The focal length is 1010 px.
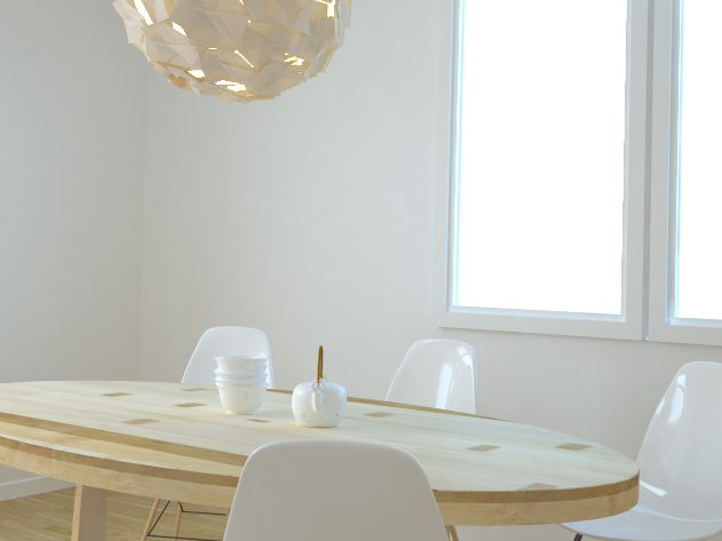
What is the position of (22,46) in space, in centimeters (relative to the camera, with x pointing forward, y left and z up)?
(483, 162, 107)

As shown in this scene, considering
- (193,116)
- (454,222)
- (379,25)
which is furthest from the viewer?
(193,116)

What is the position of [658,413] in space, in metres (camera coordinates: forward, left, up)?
(3.03, -0.89, -0.43)

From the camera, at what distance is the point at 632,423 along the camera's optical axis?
385 cm

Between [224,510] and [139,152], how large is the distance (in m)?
1.96

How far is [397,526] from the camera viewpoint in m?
1.51

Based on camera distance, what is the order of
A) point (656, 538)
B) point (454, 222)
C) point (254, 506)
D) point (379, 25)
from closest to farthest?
point (254, 506), point (656, 538), point (454, 222), point (379, 25)

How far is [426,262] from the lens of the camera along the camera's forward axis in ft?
14.4

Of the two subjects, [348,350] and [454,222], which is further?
[348,350]

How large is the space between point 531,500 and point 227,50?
1.31m

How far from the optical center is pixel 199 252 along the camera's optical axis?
522 centimetres

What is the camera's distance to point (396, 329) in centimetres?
449

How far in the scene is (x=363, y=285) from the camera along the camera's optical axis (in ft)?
15.1

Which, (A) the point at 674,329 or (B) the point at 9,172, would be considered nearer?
(A) the point at 674,329

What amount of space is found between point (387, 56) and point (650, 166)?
1.34 meters

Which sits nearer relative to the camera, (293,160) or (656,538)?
(656,538)

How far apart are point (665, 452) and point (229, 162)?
2.84m

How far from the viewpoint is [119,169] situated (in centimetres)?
533

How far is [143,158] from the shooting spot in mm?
5460

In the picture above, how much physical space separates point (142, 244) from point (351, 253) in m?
1.41

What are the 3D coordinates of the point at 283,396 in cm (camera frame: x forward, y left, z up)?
(327, 25, -40)

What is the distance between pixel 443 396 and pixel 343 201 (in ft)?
4.66

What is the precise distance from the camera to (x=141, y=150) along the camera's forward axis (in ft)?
17.9
